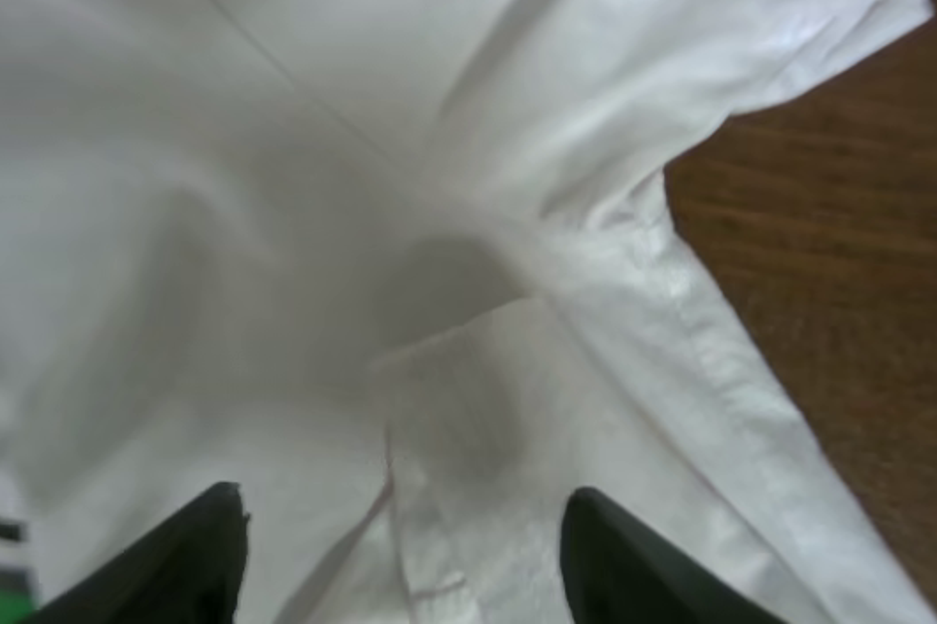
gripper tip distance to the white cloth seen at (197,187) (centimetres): 11
